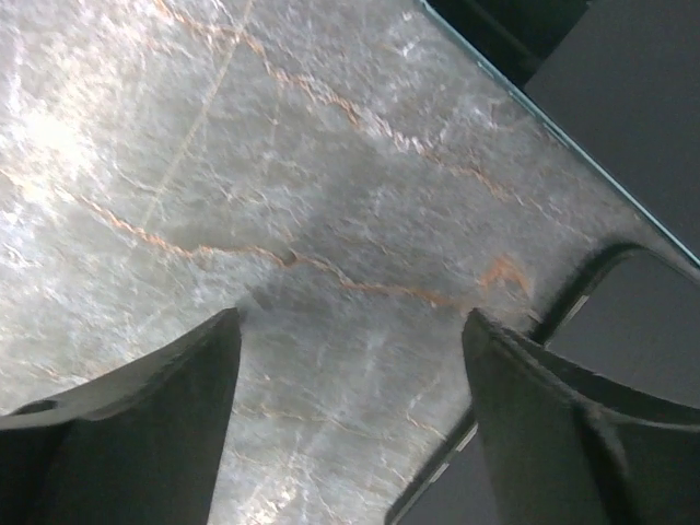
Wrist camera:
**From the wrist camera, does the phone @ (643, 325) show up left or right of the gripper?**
right

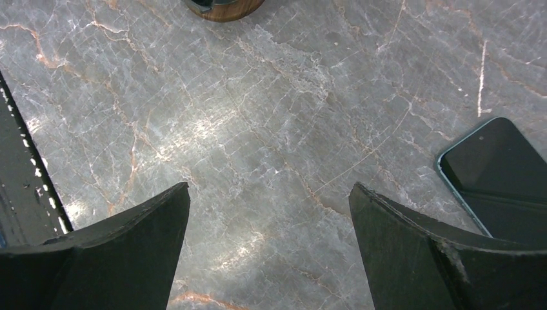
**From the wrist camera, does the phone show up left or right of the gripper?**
right

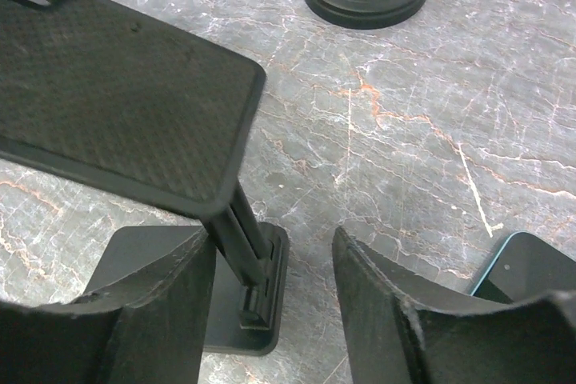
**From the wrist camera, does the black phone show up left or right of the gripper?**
right

